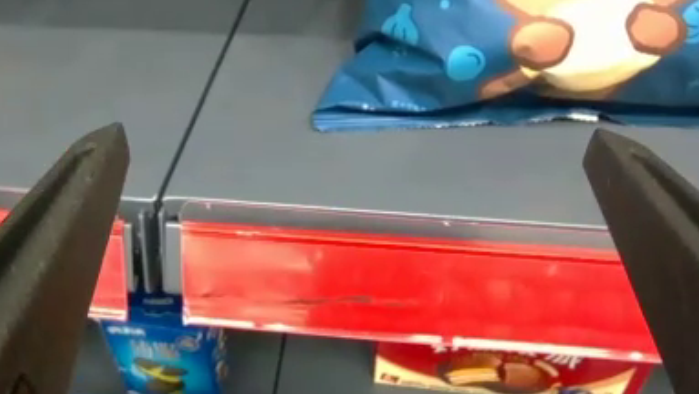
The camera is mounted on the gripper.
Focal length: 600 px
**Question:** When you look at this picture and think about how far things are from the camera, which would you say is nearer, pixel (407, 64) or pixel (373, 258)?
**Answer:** pixel (373, 258)

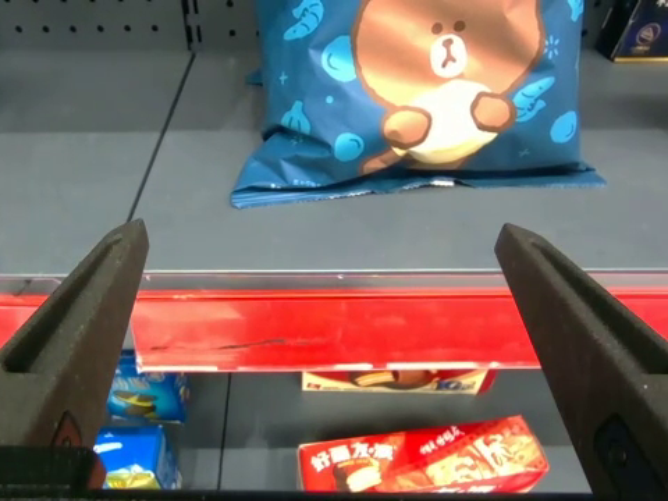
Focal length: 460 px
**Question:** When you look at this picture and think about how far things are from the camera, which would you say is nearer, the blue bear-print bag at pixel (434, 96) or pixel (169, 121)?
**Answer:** blue bear-print bag at pixel (434, 96)

